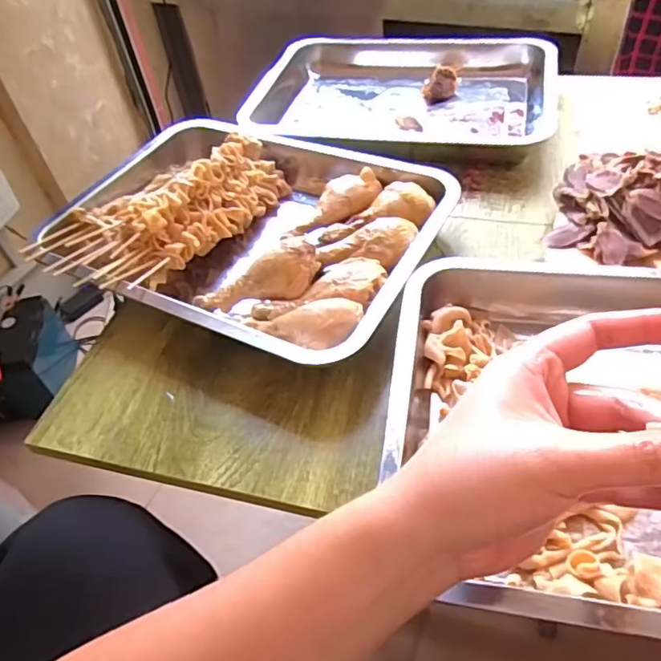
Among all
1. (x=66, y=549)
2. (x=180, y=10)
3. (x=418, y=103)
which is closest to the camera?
(x=66, y=549)

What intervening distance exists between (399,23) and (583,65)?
0.960ft

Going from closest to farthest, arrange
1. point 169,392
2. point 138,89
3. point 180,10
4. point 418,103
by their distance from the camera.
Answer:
point 169,392 → point 418,103 → point 180,10 → point 138,89

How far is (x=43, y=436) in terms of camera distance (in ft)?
1.39

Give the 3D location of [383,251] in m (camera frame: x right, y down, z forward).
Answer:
(0.046, -0.069, 0.483)

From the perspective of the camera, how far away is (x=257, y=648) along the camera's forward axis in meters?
0.24

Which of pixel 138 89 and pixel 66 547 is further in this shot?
pixel 138 89

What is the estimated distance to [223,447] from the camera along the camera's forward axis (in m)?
0.40

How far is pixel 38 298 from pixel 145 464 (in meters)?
0.89

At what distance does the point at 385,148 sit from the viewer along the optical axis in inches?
24.10

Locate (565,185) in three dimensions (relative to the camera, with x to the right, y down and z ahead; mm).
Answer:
(227, -140, 535)

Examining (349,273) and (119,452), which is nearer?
(119,452)

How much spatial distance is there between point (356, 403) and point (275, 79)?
0.52m

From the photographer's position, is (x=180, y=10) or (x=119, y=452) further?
(x=180, y=10)

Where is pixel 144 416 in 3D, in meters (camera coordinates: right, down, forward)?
(-0.144, 0.067, 0.430)

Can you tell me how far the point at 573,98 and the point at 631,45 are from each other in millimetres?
813

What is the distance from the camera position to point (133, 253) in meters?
0.50

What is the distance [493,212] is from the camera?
0.55 metres

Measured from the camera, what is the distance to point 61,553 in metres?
0.38

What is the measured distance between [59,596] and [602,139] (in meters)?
0.66

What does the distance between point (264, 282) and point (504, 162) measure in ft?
1.06

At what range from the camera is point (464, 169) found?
1.997 feet

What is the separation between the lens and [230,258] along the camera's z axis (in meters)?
0.56
